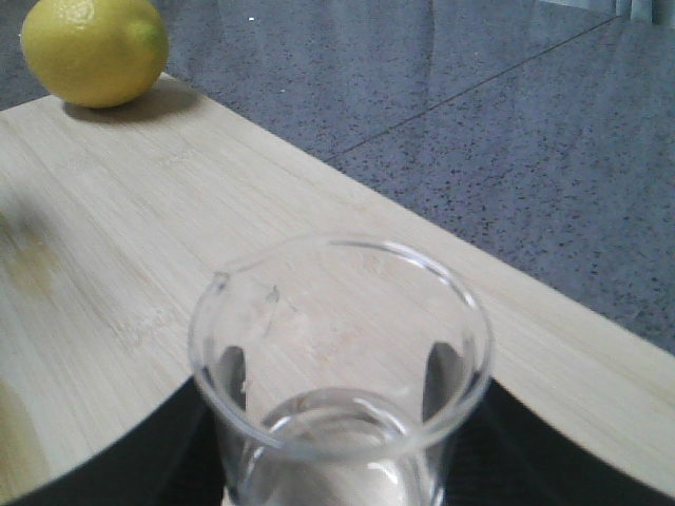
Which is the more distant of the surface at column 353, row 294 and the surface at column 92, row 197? The surface at column 92, row 197
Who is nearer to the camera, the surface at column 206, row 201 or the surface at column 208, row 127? The surface at column 206, row 201
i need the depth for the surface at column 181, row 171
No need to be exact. ~24cm
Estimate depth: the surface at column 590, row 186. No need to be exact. ~24cm
